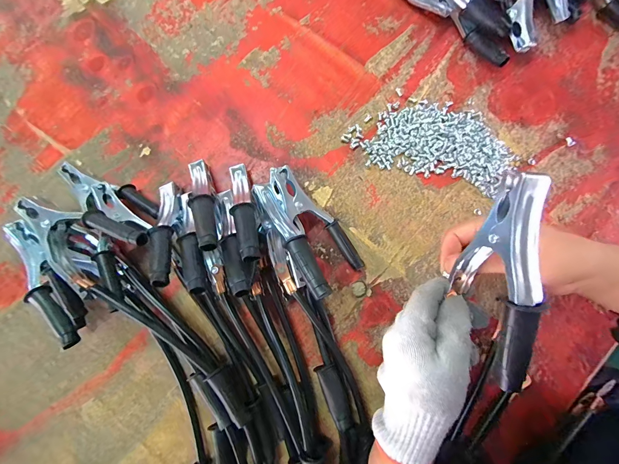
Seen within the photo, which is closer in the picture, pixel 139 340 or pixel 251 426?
pixel 251 426

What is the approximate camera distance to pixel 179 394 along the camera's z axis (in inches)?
12.57

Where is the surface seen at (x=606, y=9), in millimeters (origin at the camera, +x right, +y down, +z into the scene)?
(394, -294, 371)

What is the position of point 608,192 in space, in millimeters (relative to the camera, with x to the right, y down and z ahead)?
(367, -48, 344)

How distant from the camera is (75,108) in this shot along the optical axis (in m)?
0.381

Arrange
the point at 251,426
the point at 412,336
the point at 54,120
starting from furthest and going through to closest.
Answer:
the point at 54,120 > the point at 251,426 > the point at 412,336

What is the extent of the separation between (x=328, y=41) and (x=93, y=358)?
504 mm

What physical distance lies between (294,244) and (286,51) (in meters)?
0.287

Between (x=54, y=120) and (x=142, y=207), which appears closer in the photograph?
(x=142, y=207)

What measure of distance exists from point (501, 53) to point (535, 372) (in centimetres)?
38.4

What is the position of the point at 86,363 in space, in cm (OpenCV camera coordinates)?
(-26.4, 15.6, 33.3)

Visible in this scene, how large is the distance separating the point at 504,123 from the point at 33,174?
24.24 inches

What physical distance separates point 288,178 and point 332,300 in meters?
0.151

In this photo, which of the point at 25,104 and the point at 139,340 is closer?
the point at 139,340

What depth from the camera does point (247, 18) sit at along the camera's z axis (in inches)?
15.63

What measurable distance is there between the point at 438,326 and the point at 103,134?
0.460 meters

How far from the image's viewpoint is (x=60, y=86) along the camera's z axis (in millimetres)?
385

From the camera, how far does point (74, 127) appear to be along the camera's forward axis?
37.7 cm

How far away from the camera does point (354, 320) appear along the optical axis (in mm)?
331

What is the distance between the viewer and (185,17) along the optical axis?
399mm

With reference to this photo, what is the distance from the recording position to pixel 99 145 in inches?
14.68

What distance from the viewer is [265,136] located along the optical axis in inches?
14.49

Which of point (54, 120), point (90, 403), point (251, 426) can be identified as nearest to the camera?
point (251, 426)
